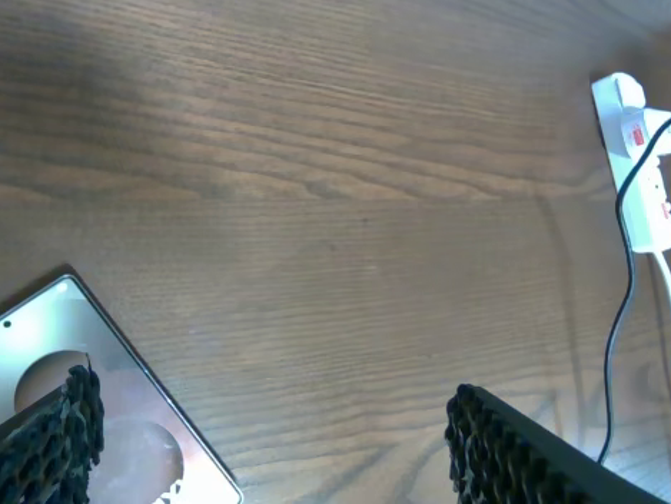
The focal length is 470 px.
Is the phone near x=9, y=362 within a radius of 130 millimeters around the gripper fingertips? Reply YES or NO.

NO

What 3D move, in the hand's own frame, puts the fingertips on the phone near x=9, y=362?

135 millimeters left / 79 millimeters down / 108 millimeters forward

